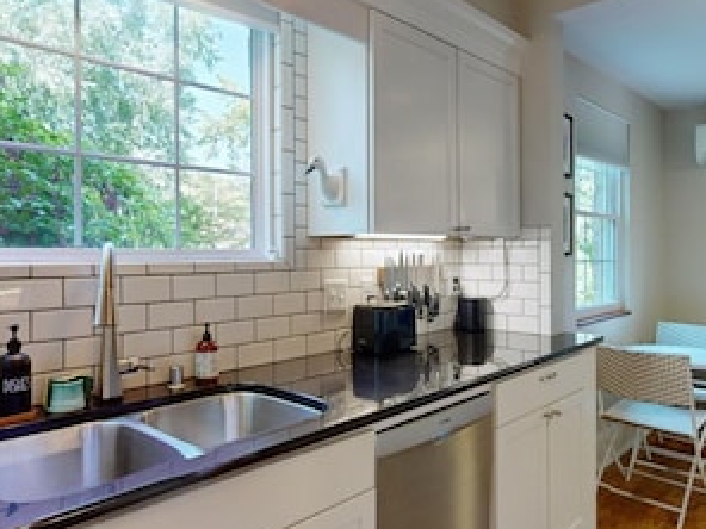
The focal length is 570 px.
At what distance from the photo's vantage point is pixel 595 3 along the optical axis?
7.95 feet

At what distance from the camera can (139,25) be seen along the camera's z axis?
166cm

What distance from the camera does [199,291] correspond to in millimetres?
1705

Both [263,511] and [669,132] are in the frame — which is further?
[669,132]

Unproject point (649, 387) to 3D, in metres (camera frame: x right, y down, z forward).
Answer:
(1.42, 0.59, 2.80)

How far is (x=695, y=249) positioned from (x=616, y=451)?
69.4 inches

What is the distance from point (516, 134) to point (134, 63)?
5.53ft

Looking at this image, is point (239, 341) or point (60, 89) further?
point (239, 341)

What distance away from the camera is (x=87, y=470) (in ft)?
4.25

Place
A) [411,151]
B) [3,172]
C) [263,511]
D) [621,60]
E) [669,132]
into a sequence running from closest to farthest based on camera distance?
[263,511] → [3,172] → [411,151] → [621,60] → [669,132]

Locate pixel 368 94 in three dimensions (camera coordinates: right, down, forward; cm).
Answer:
(5, -56, 185)

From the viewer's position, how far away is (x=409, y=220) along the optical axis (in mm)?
2010

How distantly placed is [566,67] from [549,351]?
1.71 m

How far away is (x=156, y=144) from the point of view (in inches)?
68.1

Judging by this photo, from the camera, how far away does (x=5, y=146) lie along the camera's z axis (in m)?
1.39

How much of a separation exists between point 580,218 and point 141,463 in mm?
3000

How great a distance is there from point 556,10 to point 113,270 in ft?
7.23

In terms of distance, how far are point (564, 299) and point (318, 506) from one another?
1796 millimetres

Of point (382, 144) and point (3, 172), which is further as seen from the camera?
point (382, 144)

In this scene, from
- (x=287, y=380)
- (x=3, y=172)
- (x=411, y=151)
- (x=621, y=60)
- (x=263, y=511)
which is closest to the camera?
(x=263, y=511)

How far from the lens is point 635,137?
153 inches

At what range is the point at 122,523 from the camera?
3.00 feet

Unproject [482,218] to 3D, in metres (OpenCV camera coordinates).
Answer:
(0.53, -0.20, 2.37)
